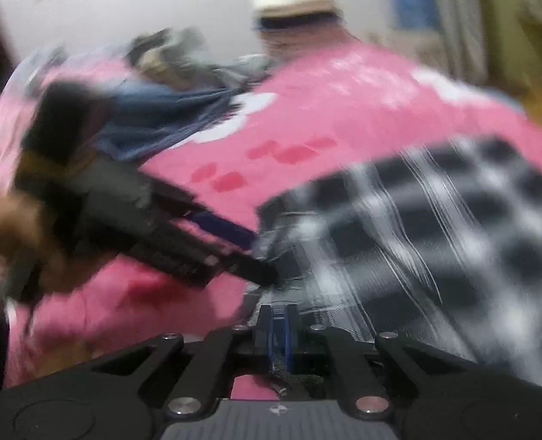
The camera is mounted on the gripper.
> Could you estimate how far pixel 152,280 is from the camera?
about 0.281 m
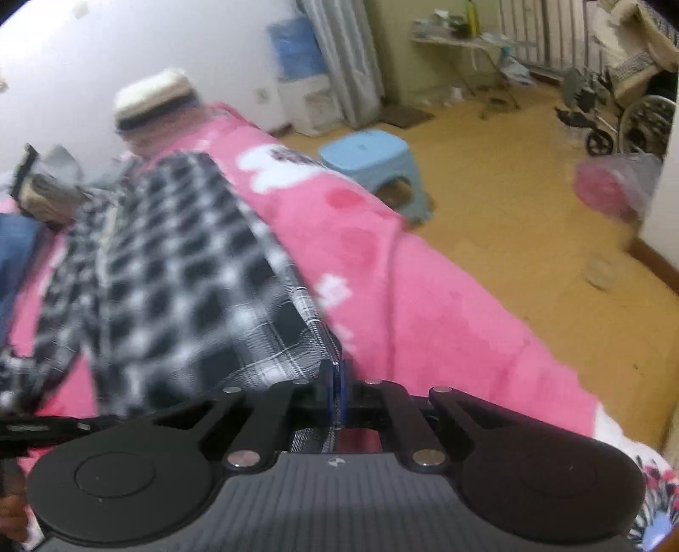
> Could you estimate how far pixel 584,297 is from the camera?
about 0.696 m
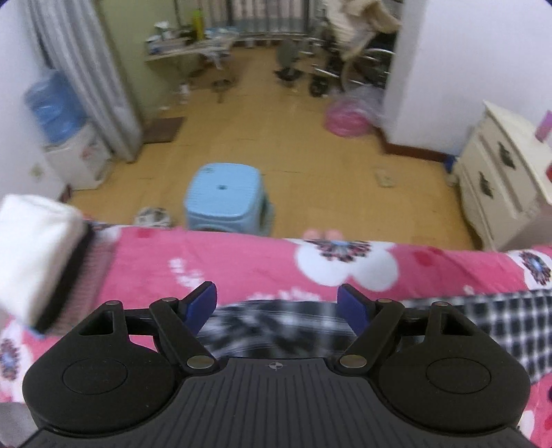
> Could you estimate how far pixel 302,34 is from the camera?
about 2.050 m
